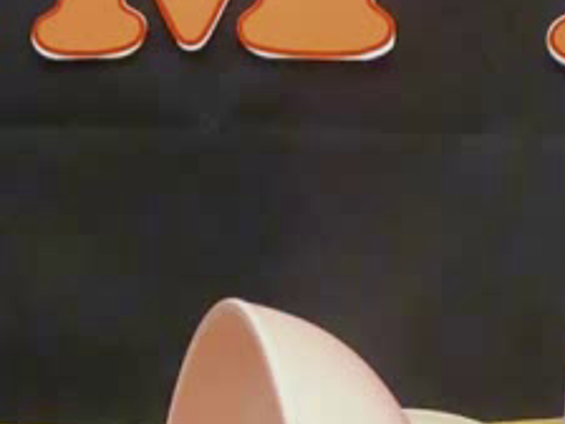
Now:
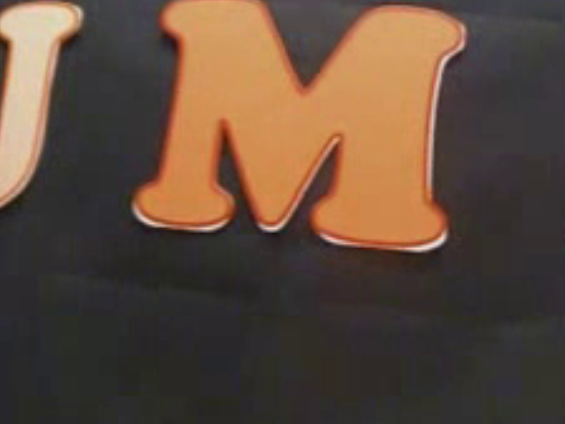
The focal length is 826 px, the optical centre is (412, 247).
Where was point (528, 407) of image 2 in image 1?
[497, 227]
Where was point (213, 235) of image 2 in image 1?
[126, 62]
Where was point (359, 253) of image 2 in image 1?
[295, 67]
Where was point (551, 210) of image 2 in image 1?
[511, 8]
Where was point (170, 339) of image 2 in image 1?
[91, 189]
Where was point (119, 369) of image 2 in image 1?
[39, 229]
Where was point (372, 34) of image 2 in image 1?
out of view
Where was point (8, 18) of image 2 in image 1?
out of view
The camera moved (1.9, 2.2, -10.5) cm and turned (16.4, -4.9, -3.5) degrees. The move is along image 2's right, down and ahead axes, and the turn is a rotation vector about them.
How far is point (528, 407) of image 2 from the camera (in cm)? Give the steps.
Same point in image 1: (497, 227)
Lens distortion: too large to triangulate
Estimated depth ≈ 87.3 cm
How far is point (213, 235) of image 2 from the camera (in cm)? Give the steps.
Same point in image 1: (126, 62)
Lens distortion: too large to triangulate
Estimated depth ≈ 88.5 cm
